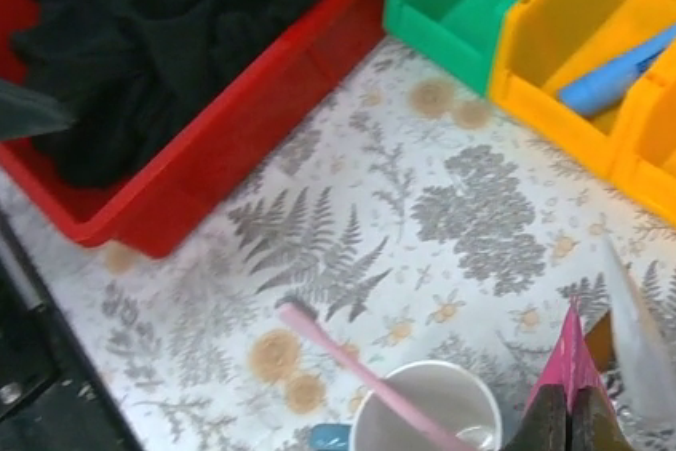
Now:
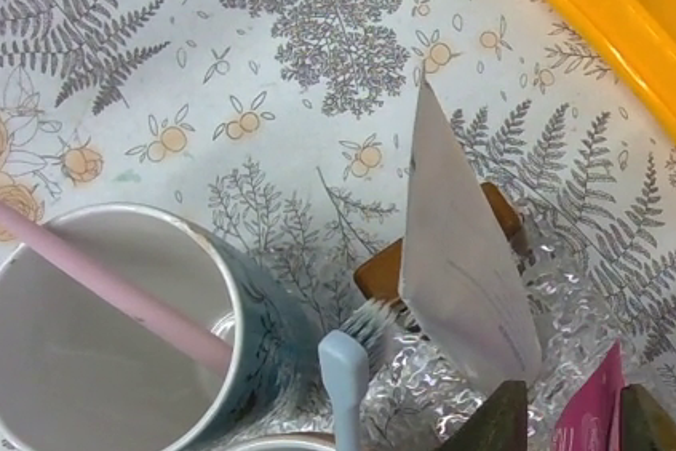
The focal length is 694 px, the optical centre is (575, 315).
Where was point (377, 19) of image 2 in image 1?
[521, 230]
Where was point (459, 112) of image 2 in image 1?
[585, 279]
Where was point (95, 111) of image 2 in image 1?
[350, 320]
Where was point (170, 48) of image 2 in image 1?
[392, 273]
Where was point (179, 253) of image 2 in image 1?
[447, 388]
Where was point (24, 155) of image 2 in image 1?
[310, 356]
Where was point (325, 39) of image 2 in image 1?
[489, 248]
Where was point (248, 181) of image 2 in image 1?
[453, 348]
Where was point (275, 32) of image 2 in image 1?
[457, 251]
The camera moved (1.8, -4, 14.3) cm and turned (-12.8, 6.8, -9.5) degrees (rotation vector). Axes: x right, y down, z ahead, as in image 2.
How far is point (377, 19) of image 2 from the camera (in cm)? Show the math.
In image 1: (521, 230)
Lens distortion: small
Corrected for the turn = (521, 230) rotated by (12.8, -6.8, 9.5) degrees = (461, 47)
Disparity in x = 461 - 377 = 84 px
Pixels from centre = 461 - 575 = -114 px
Depth = (focal length * move right - pixels from centre * move ahead) / disparity = (694 * 1.8 - (-114) * 14.3) / 84 = (1249.2 - (-1630.2)) / 84 = 2879.4 / 84 = 34.3 cm
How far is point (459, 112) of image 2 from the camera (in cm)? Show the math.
In image 1: (585, 279)
Lens distortion: small
Corrected for the turn = (585, 279) rotated by (12.8, -6.8, 9.5) degrees = (521, 114)
Disparity in x = 521 - 459 = 62 px
Pixels from centre = 521 - 575 = -54 px
Depth = (focal length * move right - pixels from centre * move ahead) / disparity = (694 * 1.8 - (-54) * 14.3) / 62 = (1249.2 - (-772.2)) / 62 = 2021.4 / 62 = 32.6 cm
